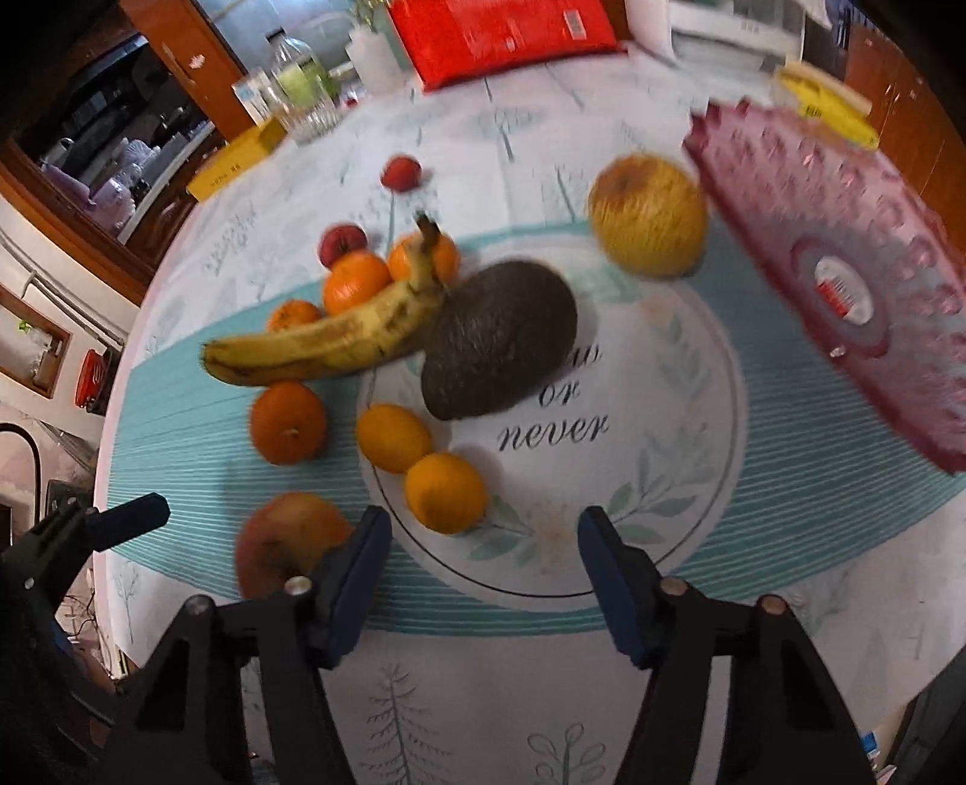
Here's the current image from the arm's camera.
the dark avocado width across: 5.4 cm.
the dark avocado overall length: 8.0 cm.
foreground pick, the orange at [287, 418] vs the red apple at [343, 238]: The orange.
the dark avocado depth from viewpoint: 14.0 cm.
